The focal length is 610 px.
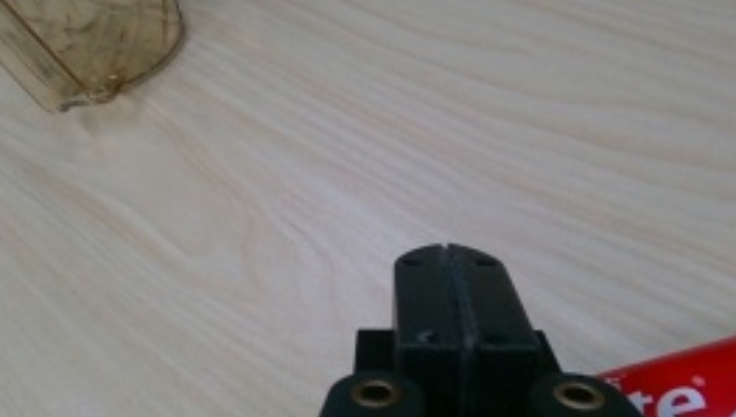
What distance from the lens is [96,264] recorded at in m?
0.223

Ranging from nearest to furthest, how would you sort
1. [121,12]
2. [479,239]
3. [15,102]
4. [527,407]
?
[527,407], [479,239], [121,12], [15,102]

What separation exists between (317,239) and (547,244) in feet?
0.250

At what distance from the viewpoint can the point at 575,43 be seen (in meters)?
0.244

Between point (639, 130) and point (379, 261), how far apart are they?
0.332 ft

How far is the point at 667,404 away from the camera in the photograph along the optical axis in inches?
4.83

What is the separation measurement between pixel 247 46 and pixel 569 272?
0.603 feet

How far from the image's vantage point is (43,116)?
28.7 centimetres

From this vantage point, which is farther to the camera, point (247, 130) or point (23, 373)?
point (247, 130)

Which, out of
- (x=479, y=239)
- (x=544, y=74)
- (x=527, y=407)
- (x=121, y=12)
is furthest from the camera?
(x=121, y=12)

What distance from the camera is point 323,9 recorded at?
294mm

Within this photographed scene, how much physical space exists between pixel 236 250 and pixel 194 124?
7.4 centimetres

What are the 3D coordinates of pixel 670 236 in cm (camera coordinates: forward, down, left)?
(18.2, 0.9, -9.2)

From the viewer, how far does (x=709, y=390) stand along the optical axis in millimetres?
124

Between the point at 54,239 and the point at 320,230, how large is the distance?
107mm

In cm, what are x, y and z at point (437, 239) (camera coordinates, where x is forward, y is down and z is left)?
(20.0, 1.0, -2.3)

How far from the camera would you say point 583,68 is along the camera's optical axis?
23.4 cm

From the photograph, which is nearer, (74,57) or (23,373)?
(23,373)

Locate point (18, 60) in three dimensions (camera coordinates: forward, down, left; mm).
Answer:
(236, -56, 132)

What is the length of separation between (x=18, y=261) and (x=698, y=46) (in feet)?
0.885

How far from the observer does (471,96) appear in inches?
9.35

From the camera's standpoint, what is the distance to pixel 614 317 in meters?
0.170

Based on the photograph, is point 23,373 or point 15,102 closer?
point 23,373
